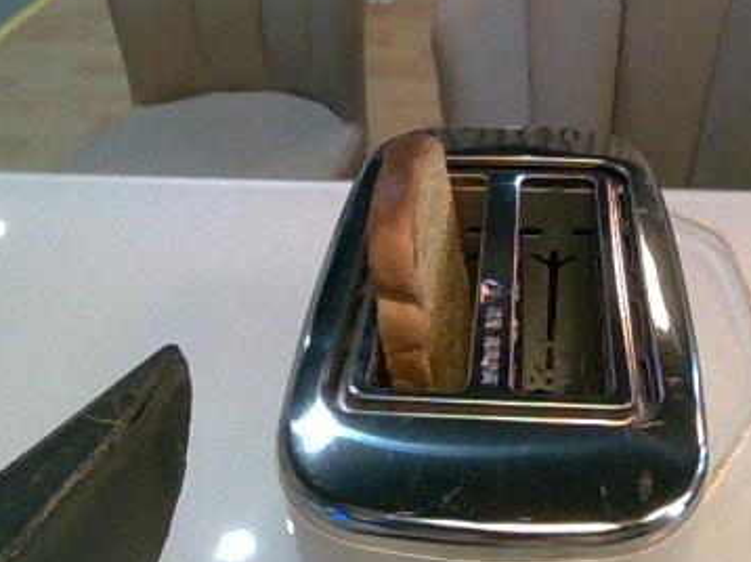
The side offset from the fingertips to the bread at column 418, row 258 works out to three centimetres left.
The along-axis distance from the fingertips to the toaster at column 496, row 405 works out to fourteen centimetres.
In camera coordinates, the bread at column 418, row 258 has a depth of thirty-three centimetres.
